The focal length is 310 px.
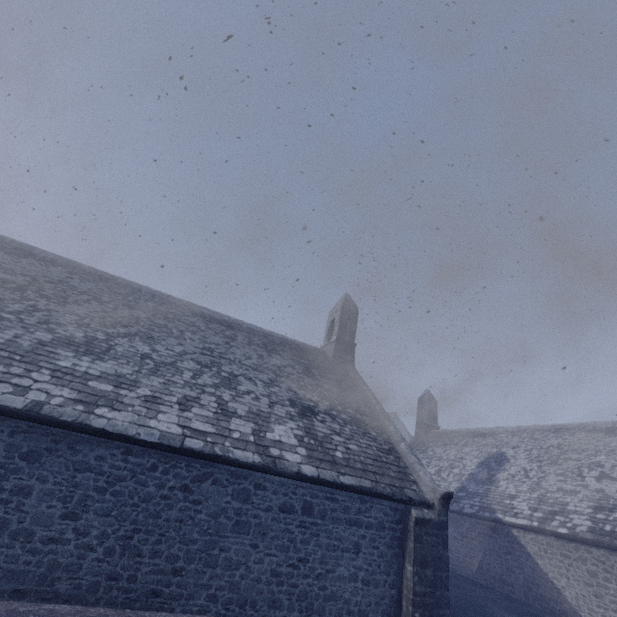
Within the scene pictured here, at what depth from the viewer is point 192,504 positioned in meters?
6.89

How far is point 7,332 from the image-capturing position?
7.94 meters

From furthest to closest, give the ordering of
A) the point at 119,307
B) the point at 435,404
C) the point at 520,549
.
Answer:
the point at 435,404, the point at 520,549, the point at 119,307

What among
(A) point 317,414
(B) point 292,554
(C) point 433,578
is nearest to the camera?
(B) point 292,554

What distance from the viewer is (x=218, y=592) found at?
652 centimetres

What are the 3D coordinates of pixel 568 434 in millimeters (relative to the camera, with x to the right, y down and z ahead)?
(16186, 7838, 19219)

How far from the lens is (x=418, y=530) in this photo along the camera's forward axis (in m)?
8.47

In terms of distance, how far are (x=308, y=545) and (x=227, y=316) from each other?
413 inches

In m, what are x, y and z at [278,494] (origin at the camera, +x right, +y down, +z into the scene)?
(-0.76, 4.62, 7.68)

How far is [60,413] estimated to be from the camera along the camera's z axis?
647 cm

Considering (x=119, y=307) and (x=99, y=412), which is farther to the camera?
(x=119, y=307)

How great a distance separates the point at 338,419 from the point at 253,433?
3.75 meters

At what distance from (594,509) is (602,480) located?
80.5 inches

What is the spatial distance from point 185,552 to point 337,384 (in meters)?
8.50

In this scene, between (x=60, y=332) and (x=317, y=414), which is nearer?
(x=60, y=332)

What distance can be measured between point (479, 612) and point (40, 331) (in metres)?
16.6

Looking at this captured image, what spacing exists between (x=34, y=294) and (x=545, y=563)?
2259 centimetres

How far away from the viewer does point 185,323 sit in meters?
12.9

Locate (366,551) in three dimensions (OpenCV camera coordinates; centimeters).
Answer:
(152, 634, 804)

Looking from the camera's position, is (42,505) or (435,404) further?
(435,404)

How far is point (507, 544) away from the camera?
14891 millimetres

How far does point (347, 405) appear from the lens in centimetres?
1243

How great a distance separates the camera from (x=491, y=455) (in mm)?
20953
